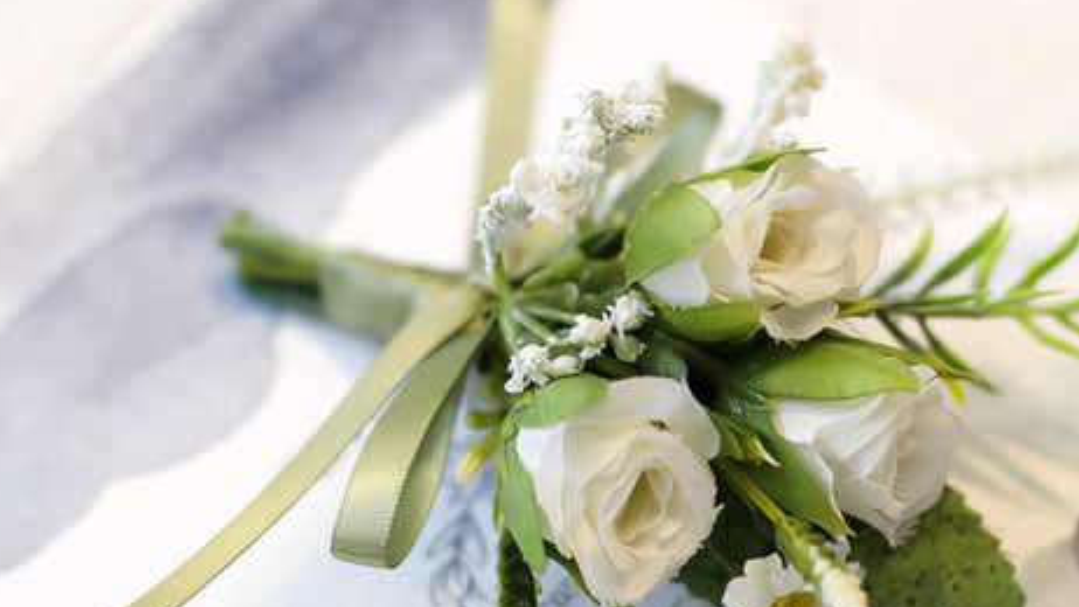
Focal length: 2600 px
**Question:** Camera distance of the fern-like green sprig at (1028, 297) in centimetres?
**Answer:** Looks like 31.8 cm.

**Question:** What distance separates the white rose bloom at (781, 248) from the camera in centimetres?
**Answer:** Around 29.1 cm.

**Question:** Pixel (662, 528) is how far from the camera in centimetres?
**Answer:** Its depth is about 28.5 cm.

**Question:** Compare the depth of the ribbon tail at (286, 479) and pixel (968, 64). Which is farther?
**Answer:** The farther one is pixel (968, 64).

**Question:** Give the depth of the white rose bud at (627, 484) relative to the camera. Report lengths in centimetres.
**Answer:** About 28.1 cm from the camera.

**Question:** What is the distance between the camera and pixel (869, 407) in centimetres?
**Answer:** Around 28.4 cm.

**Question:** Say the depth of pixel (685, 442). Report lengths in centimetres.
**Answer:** Maybe 28.6 cm.

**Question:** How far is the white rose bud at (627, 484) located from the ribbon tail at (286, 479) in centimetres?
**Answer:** I'd say 5.7 cm.

